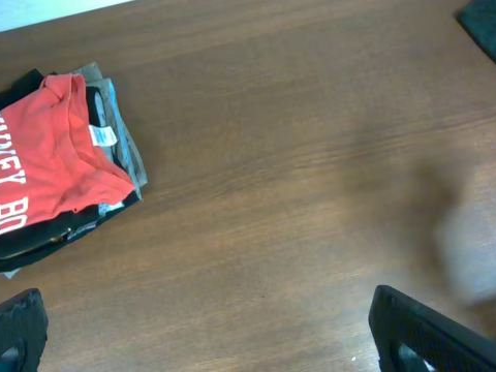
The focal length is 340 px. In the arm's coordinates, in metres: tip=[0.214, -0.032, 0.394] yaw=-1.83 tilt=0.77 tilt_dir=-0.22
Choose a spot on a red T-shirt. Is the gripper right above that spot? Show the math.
Red T-shirt: pixel (31, 172)
Going straight down, the gripper lands at: (218, 297)
Gap right in the picture ~ -0.260 m
Gap up in the picture ~ 0.162 m
Picture right, in the arm's axes = (cos(yaw), sin(yaw)) = (cos(-1.83), sin(-1.83)) = (-0.256, -0.967)
Picture up, in the arm's axes = (-sin(yaw), cos(yaw)) = (0.967, -0.256)
Move = gap right * picture right + gap up * picture up = -0.260 * (-0.256, -0.967) + 0.162 * (0.967, -0.256) = (0.223, 0.210) m
Target = tip + move = (0.214, -0.032) + (0.223, 0.210) = (0.437, 0.178) m
Length of the move = sqrt(0.223**2 + 0.210**2) = 0.306 m
Lined up (within 0.02 m)? 0.306 >= 0.02, so no
